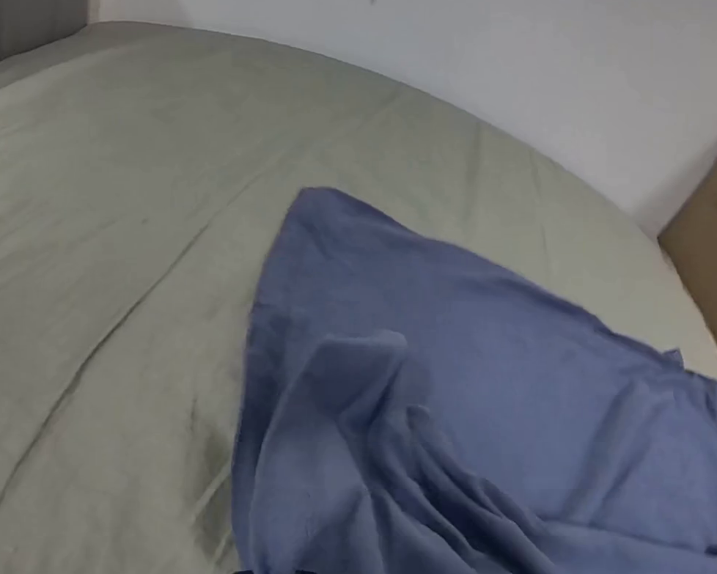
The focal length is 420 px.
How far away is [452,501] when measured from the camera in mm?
183

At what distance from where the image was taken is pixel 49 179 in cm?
25.7

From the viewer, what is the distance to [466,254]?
0.361m

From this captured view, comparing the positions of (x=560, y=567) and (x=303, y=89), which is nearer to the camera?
(x=560, y=567)

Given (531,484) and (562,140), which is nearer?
(531,484)

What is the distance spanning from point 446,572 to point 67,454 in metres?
0.178

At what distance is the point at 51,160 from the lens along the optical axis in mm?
275

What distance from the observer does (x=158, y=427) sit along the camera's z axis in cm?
15.8

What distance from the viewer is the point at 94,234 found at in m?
0.229

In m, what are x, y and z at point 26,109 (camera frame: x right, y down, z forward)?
(-0.333, -0.221, 0.335)

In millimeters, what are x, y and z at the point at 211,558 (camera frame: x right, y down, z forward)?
(-54, 103, 127)

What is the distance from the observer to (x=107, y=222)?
0.241 m

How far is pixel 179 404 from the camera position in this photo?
17.0 centimetres

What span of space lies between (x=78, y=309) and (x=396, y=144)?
16.79 inches

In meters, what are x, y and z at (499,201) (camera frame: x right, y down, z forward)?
(0.177, -0.112, 0.513)

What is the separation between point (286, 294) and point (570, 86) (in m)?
0.929

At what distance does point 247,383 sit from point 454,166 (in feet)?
1.456

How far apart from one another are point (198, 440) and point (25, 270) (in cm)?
15.0

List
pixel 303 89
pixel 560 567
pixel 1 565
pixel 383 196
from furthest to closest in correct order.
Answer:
pixel 303 89, pixel 383 196, pixel 560 567, pixel 1 565

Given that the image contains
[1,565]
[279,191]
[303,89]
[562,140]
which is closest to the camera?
[1,565]

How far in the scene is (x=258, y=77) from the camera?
564 mm

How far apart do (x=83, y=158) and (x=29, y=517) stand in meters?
0.287
